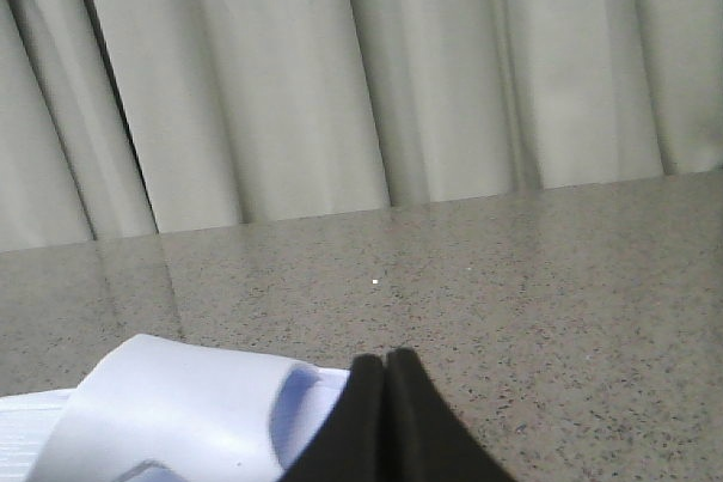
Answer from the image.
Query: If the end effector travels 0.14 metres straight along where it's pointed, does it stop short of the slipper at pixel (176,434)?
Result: No.
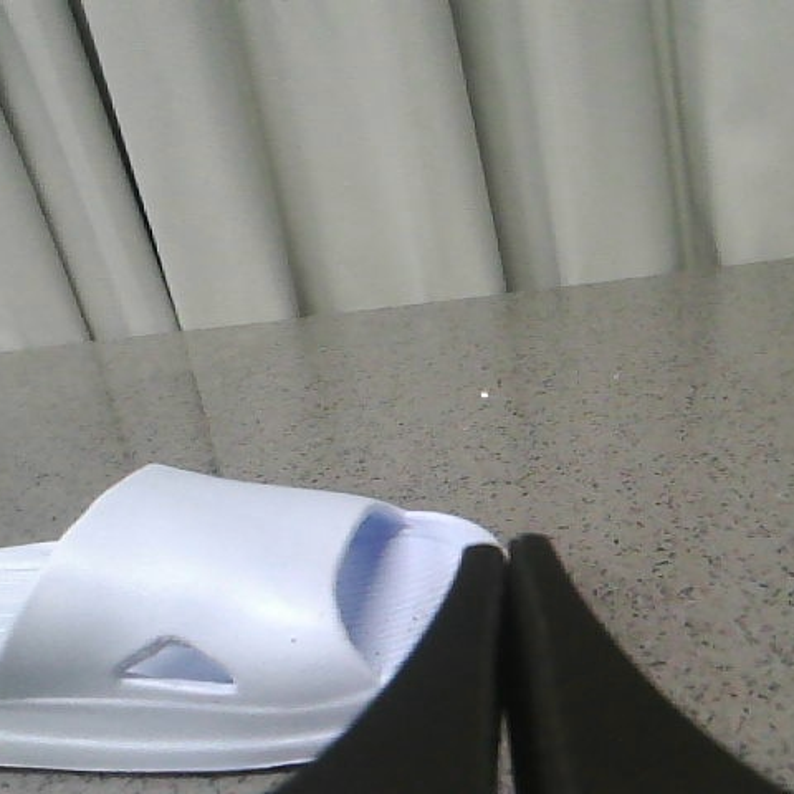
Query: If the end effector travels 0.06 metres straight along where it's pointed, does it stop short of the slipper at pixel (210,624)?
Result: Yes.
